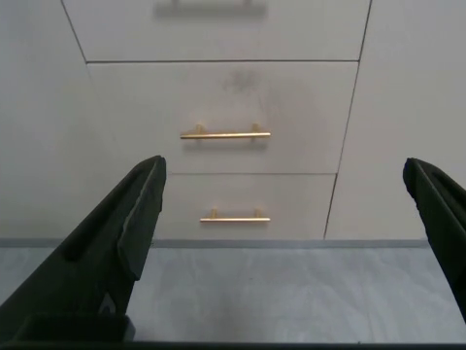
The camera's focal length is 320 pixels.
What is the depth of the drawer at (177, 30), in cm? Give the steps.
Physical size ≈ 38.0 cm
Edges: (75, 30), (363, 30)
Size in pixels = 363 - 75 = 288 px
Distance from the camera = focal length × physical size / size in pixels = 320 × 38.0 / 288 = 42.2 cm
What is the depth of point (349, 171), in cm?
57.3
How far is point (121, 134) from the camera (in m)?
0.532
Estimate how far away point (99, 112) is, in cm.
50.5
